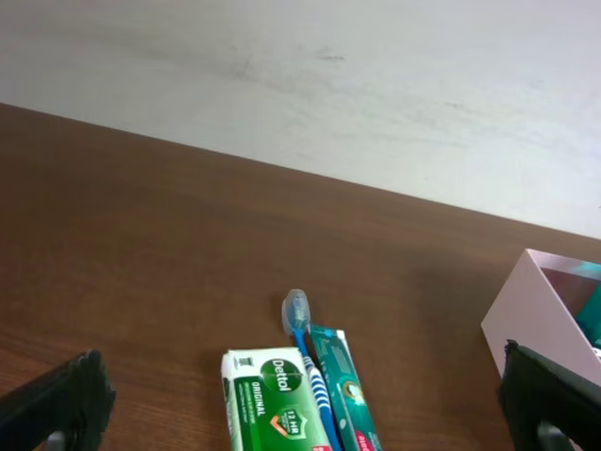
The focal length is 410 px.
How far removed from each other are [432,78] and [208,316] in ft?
1.392

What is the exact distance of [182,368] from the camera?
28.9 centimetres

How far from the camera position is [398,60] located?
53.5 cm

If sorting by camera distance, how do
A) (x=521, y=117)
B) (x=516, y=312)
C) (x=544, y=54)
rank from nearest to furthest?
1. (x=516, y=312)
2. (x=544, y=54)
3. (x=521, y=117)

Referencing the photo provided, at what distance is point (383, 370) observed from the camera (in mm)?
323

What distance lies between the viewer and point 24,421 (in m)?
0.068

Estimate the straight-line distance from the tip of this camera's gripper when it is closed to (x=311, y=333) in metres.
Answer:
0.236

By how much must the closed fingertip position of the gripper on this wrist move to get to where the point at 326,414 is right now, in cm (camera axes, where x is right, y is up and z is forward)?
(1.6, -8.9, 16.9)

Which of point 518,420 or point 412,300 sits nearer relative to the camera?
point 518,420

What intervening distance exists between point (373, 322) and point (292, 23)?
39.5 cm

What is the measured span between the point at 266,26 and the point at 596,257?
564mm

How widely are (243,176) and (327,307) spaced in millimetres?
267

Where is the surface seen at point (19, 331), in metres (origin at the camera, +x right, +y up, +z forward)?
(-0.199, -0.075, 0.289)

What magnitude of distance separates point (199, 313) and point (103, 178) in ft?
0.842

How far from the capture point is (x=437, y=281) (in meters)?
0.445

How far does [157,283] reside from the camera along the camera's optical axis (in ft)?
1.173

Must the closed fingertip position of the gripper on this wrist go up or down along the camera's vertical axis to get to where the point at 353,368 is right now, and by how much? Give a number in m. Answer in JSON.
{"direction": "down", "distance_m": 0.073}

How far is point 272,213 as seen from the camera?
500mm

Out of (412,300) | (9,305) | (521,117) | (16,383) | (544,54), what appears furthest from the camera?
(521,117)

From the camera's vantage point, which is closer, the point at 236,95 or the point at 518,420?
the point at 518,420

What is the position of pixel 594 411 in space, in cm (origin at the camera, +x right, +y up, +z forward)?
(4.8, -3.0, 6.4)

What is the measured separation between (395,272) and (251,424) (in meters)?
0.258

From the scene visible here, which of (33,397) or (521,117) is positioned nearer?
(33,397)

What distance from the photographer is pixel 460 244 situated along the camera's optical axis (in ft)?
1.725

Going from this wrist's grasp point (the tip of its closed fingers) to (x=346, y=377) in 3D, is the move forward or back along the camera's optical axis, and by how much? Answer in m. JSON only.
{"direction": "forward", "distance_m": 0.191}

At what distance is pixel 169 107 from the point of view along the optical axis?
0.604 metres

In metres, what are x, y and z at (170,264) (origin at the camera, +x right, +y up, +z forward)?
(-0.121, -0.037, 0.382)
